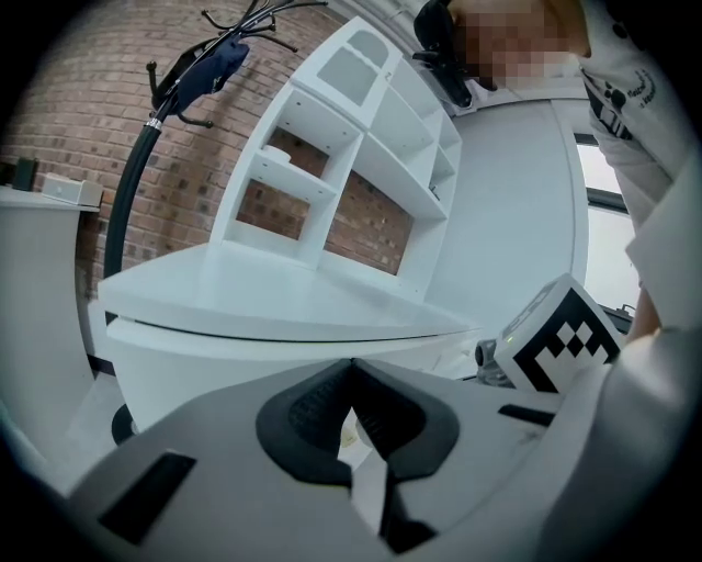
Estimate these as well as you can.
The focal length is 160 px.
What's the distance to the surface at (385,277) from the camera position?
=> It's about 1.043 meters away.
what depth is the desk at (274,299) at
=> Its depth is about 0.150 meters.
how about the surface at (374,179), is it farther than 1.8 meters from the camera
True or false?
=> false
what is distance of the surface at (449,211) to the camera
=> Maybe 0.896 meters.
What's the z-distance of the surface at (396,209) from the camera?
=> 1.060 meters, roughly.
